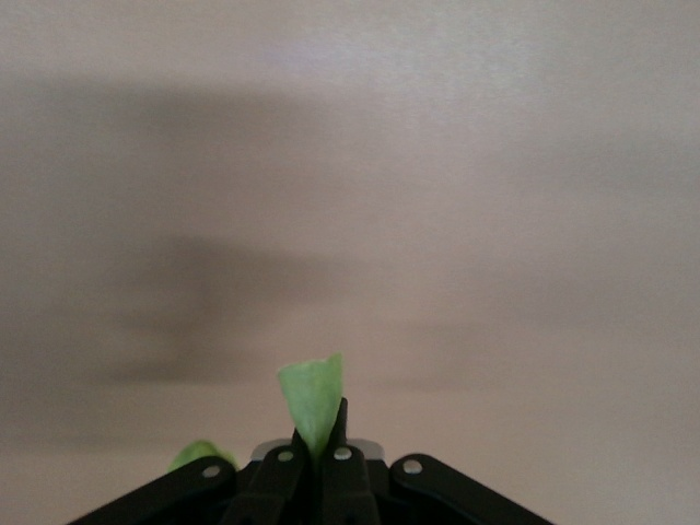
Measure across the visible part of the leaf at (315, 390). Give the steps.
Physical span ≈ 2.4 cm
Edge pixels: (308, 361), (328, 440)
Span in pixels = sqrt((328 - 308)^2 + (440 - 361)^2) = 81 px
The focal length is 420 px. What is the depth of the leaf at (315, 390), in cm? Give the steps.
Depth = focal length * physical span / span in pixels = 420 * 2.4 / 81 = 12.4 cm
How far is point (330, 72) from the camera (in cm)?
23.7
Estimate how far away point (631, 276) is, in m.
0.301
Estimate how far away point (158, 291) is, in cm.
28.0
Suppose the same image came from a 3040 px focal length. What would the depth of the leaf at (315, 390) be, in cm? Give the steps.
Depth = focal length * physical span / span in pixels = 3040 * 2.4 / 81 = 90.1 cm
